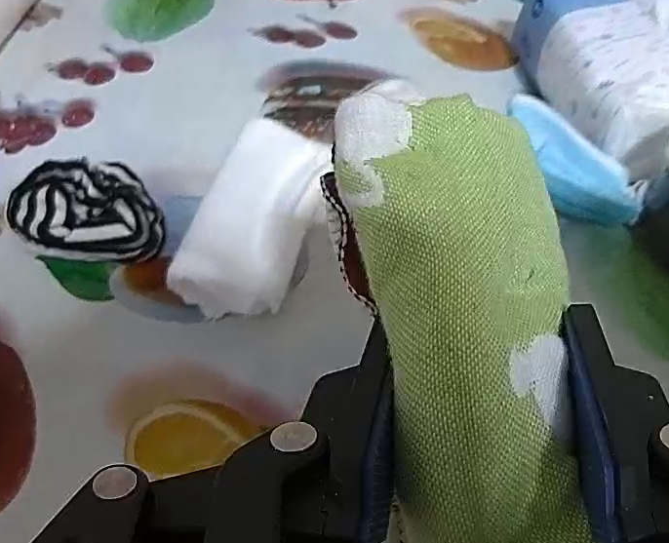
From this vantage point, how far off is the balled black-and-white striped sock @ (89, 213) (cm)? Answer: 24.0 cm
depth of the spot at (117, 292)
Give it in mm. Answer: 241 mm
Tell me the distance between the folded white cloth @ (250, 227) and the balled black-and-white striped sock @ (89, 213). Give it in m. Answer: 0.071 m
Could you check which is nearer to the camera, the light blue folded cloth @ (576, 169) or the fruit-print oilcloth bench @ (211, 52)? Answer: the light blue folded cloth
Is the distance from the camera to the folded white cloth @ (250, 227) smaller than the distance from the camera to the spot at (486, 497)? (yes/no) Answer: no
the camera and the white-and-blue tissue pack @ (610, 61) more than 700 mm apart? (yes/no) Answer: no
